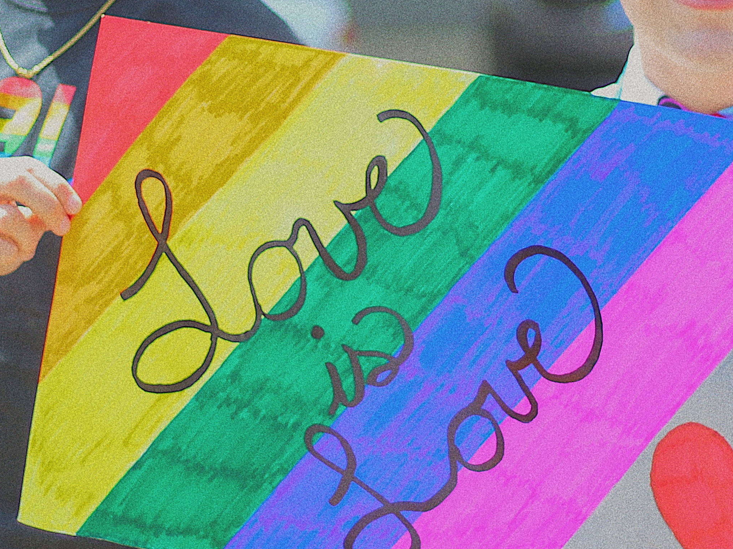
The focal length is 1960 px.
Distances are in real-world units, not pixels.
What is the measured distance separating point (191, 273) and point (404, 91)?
0.90 ft

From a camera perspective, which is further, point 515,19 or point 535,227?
point 515,19

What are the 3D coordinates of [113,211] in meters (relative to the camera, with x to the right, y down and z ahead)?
(-0.25, -0.06, 1.94)

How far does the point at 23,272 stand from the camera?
2161mm

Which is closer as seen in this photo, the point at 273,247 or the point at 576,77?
the point at 273,247

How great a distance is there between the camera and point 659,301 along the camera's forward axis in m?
1.80

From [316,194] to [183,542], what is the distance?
1.18 feet

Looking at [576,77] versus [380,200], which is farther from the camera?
[576,77]

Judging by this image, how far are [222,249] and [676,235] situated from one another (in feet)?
1.45

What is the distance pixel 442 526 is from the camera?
1832mm

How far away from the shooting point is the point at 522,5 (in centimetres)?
1371

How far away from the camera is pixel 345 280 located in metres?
1.89

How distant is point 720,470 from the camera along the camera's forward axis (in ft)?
5.78

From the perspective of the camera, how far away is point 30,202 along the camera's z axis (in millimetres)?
1899

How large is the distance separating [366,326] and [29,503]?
1.23ft

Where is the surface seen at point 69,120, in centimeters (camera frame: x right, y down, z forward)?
(-32, -17, 215)

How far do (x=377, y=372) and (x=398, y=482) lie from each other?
11cm

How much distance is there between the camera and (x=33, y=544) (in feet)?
7.16

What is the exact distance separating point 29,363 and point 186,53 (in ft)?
1.41

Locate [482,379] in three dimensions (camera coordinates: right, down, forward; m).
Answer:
(0.11, 0.10, 1.84)

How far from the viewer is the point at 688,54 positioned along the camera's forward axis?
1.86 m
